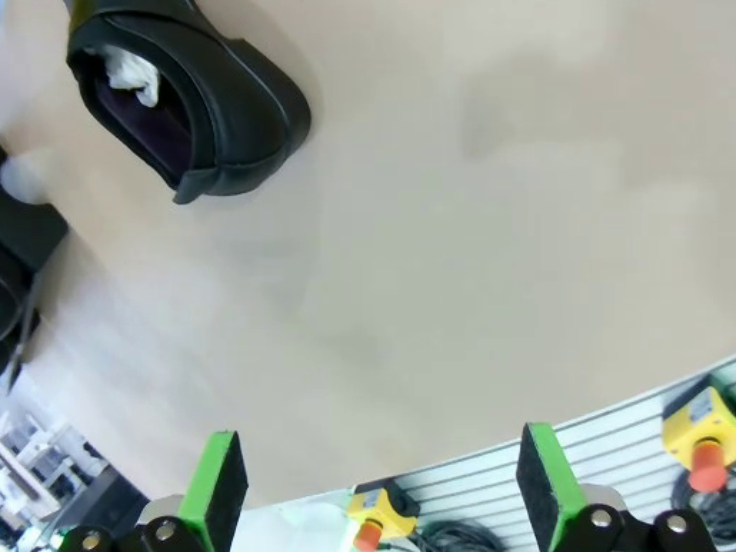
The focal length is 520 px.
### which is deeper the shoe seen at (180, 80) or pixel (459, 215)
pixel (459, 215)

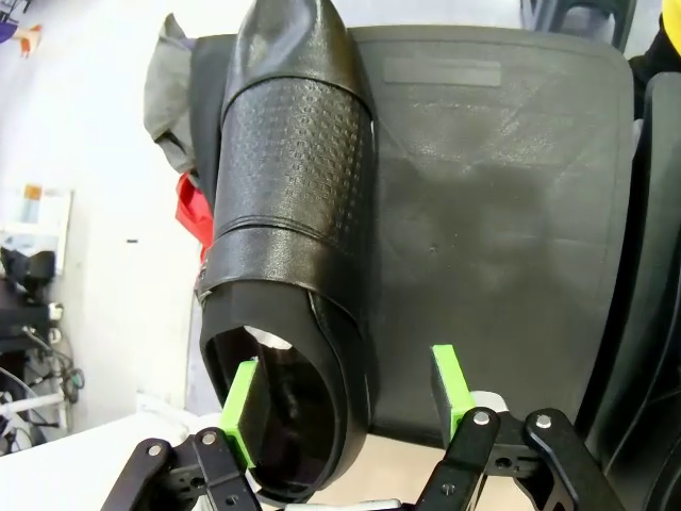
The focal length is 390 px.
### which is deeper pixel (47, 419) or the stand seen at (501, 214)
pixel (47, 419)

